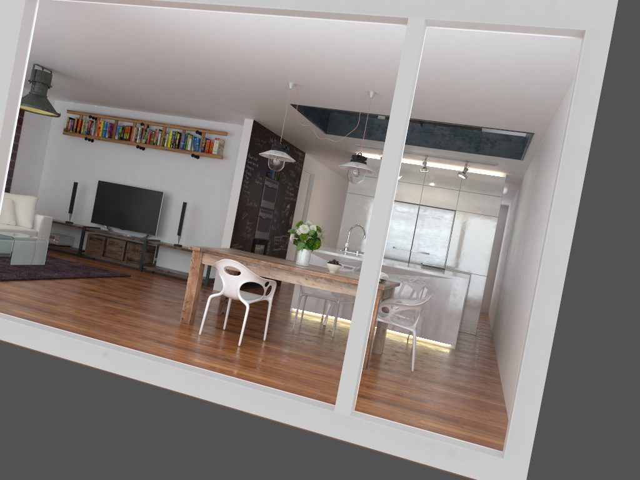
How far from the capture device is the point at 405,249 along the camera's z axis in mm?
8715

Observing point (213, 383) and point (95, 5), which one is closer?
point (213, 383)

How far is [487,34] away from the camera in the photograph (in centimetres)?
351

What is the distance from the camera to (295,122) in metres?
7.58

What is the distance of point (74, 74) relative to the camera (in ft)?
23.4

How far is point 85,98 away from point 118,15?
190 inches

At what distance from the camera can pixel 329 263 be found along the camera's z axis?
5218 mm

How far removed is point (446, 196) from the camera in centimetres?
863

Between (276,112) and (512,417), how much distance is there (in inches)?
210

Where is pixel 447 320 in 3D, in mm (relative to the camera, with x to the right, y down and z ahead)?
(1540, 968, 6679)

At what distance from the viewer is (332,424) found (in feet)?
9.83

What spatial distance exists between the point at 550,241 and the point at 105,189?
25.6 feet

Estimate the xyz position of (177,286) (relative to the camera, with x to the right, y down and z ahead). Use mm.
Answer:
(-1967, 641, 7635)

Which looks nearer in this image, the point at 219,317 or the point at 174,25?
the point at 174,25

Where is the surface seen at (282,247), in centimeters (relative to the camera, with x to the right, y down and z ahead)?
(-67, 14, 1005)

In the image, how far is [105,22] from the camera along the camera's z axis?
4724 millimetres

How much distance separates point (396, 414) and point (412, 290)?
332 centimetres

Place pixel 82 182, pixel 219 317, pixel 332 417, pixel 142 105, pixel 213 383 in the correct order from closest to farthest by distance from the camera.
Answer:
pixel 332 417 < pixel 213 383 < pixel 219 317 < pixel 142 105 < pixel 82 182

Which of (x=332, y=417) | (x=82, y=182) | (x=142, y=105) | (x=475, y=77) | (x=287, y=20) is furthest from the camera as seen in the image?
(x=82, y=182)

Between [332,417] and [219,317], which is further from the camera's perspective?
[219,317]

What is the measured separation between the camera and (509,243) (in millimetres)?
8870

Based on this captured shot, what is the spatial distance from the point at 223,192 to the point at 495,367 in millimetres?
4789

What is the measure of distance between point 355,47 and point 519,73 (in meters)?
1.23
